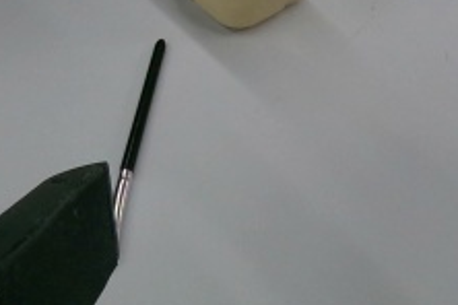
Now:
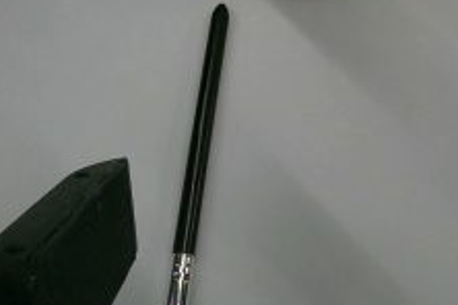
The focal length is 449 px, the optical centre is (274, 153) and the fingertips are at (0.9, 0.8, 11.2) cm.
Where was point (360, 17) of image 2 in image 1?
[253, 48]
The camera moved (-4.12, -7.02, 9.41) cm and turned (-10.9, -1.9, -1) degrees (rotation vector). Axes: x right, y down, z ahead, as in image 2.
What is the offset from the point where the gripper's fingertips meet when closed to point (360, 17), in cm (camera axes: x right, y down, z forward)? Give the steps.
Match in image 1: (253, 48)
Lens distortion: small
With the camera's turn undone = (253, 48) rotated by (10.9, 1.9, 1) degrees = (270, -48)
Shift in x = 270 − 360 = -90 px
Pixels from centre = 270 − 274 = -4 px
Depth = (focal length × move right − pixels from centre × move ahead) / shift = (449 × (-4.12) − (-4) × 9.41) / (-90) = (-1849.88 − (-37.64)) / (-90) = -1812.24 / (-90) = 20.1 cm
Right of the camera = (x − centre x) × depth / focal length = (360 − 274) × 20.1 / 449 = 3.8 cm
Down from the camera = (y − centre y) × depth / focal length = (17 − 153) × 20.1 / 449 = -6.1 cm
From the fingertips = (right, down, depth) − fingertips = (3.8, -6.1, 20.1) − (0.9, 0.8, 11.2) = (2.9, -6.9, 8.9) cm
Between the fingers? no
